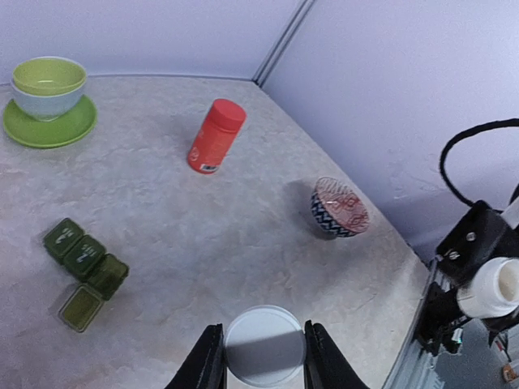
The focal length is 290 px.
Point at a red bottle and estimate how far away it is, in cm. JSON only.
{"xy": [225, 117], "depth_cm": 36.5}
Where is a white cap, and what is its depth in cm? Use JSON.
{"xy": [265, 344], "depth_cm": 8.5}
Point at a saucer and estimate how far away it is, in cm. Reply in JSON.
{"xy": [58, 133], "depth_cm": 32.8}
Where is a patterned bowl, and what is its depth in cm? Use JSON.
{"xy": [343, 211], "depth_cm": 51.5}
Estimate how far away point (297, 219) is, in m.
0.47
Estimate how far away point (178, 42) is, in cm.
56.3
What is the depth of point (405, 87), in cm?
60.9
